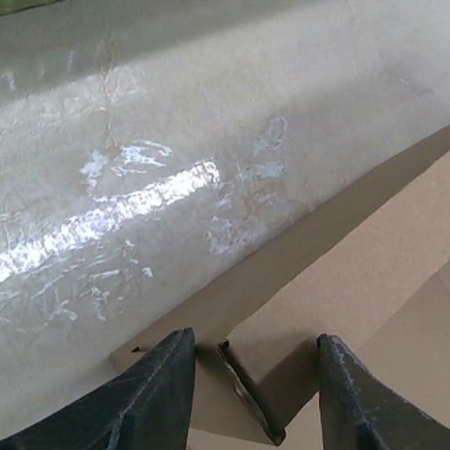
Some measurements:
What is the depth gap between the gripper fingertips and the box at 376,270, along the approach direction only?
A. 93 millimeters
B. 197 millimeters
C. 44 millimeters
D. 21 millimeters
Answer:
D
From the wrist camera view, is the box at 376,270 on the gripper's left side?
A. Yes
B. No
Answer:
B
